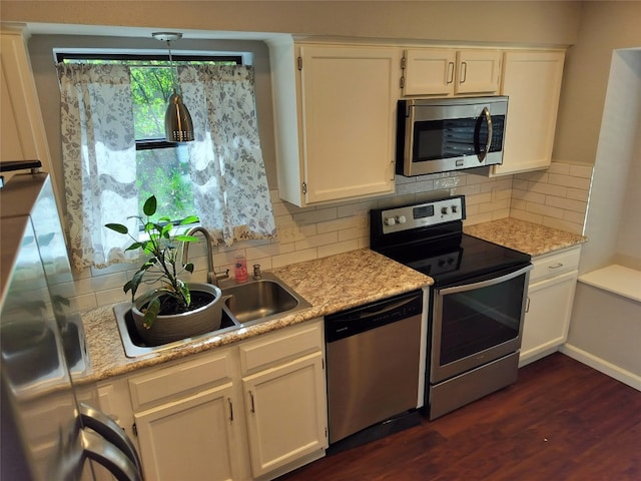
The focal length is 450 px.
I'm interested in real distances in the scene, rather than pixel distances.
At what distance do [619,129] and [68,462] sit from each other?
3.34 metres

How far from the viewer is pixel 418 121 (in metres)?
2.29

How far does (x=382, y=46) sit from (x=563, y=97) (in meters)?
1.49

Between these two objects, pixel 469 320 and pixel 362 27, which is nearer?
pixel 362 27

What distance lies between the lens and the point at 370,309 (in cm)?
215

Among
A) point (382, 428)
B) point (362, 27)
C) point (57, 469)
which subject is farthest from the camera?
point (382, 428)

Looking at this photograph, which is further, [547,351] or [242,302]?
[547,351]

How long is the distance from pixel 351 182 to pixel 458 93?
0.80m

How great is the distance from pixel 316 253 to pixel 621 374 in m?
2.18

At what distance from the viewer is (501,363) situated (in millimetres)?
2752

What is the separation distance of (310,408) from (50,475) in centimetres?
174

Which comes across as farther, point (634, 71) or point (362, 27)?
point (634, 71)

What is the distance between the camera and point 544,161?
3012 mm

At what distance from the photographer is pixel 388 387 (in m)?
2.37

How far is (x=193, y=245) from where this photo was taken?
228 cm

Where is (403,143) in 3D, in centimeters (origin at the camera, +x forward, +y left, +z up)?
(236, -44, 51)

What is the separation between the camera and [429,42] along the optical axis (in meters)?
2.30

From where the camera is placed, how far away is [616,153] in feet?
9.57

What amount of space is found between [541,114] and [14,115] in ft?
9.32

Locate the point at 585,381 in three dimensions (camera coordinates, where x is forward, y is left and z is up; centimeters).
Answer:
(296, -176, -93)

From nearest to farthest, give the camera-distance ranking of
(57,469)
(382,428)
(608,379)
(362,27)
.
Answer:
(57,469) < (362,27) < (382,428) < (608,379)

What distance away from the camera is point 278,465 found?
7.12 ft

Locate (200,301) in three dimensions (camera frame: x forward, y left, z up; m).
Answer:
(2.06, 0.55, -0.28)
